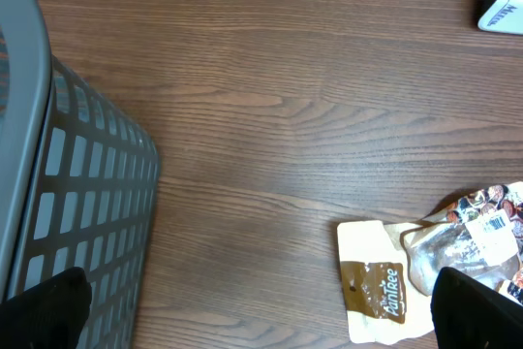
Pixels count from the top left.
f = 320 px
How much should the claw move across and up or down to aim at the grey basket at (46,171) in cm? Return JSON. Positive means left and down. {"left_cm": 10.5, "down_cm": -0.1}
What's the camera's distance to the grey basket in cm? Return JSON. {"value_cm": 16.7}
